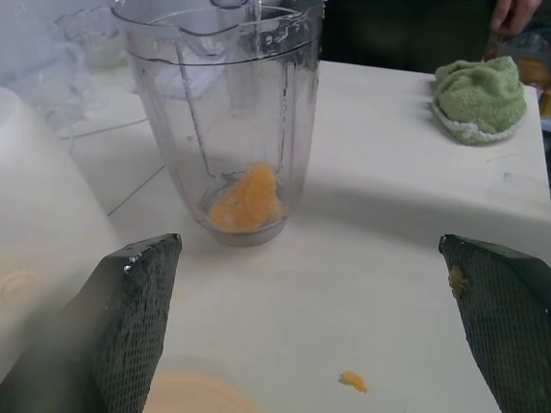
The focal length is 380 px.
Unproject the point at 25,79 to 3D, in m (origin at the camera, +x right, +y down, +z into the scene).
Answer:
(-0.324, -0.165, 0.483)

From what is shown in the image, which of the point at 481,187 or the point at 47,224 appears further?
the point at 481,187

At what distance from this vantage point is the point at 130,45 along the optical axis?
0.209 metres

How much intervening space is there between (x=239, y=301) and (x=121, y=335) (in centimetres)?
21.7

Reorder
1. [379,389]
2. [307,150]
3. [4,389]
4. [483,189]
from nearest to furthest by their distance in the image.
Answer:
[4,389] < [379,389] < [307,150] < [483,189]

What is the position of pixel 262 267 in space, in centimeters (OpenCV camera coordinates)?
(-1.1, 4.9, 29.8)

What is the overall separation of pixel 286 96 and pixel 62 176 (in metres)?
0.137

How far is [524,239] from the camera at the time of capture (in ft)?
1.040

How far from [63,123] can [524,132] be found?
22.61 inches

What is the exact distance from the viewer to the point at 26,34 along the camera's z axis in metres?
0.485

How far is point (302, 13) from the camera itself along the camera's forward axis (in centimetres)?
19.9

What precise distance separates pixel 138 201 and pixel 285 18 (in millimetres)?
237

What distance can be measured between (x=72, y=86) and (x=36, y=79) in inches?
1.89

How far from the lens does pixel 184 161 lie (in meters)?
0.248

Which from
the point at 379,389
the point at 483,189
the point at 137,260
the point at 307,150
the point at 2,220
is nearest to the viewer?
the point at 137,260

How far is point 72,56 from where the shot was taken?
0.582 metres

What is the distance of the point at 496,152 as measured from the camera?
0.418 meters

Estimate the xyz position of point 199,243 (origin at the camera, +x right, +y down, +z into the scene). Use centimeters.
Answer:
(-6.5, 3.2, 31.9)

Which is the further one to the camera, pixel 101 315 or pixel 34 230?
pixel 34 230

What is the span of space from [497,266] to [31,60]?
0.584 m

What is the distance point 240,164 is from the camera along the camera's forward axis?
9.79 inches

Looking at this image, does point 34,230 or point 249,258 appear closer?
point 34,230

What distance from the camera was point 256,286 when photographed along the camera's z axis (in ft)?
0.930
